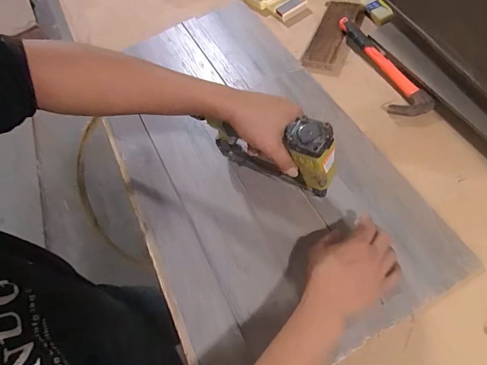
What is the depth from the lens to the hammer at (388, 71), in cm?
61.5
